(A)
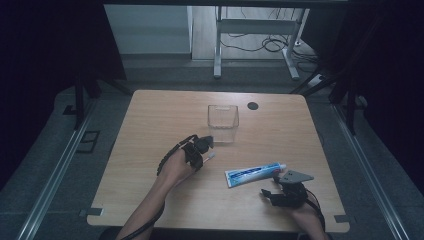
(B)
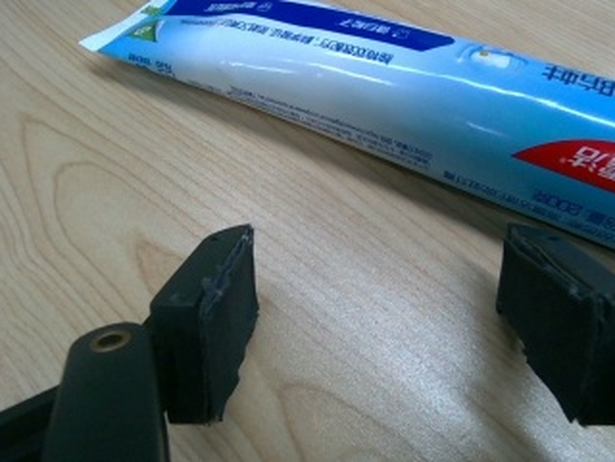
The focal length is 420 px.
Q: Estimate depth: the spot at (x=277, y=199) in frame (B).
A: Looks like 12.6cm.
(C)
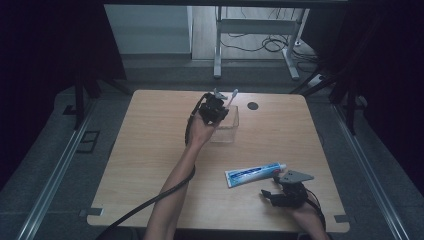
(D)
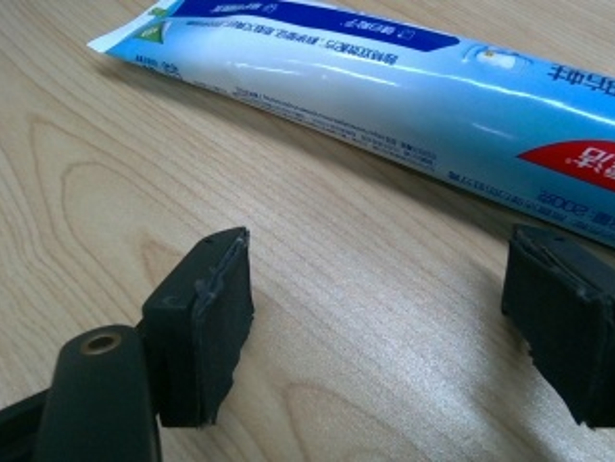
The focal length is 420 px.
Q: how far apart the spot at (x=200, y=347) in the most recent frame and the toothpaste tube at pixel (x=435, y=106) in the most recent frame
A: My estimate is 7.8cm.
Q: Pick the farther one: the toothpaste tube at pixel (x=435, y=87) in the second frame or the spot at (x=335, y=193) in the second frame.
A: It's the spot at (x=335, y=193) in the second frame.
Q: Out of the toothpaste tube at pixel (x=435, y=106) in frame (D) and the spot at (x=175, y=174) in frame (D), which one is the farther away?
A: It would be the spot at (x=175, y=174) in frame (D).
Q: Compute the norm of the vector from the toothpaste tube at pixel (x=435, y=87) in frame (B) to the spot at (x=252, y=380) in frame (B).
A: Best guess: 8.4cm.
